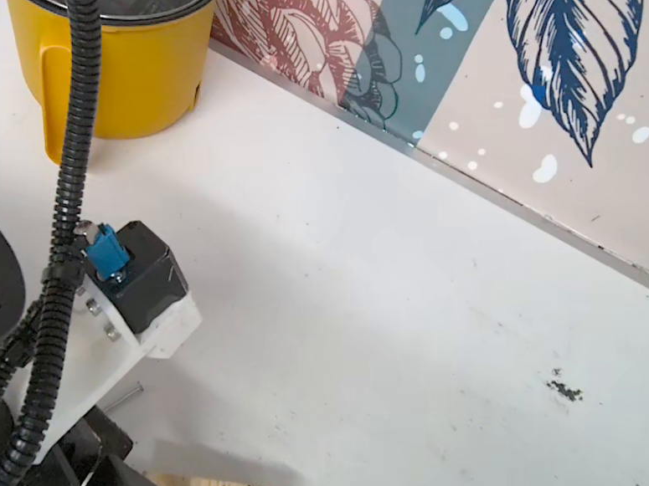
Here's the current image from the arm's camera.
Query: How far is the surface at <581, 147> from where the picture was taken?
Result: It's about 549 mm away.
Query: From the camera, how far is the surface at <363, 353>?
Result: Maybe 431 mm.
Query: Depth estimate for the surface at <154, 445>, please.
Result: It's about 346 mm away.
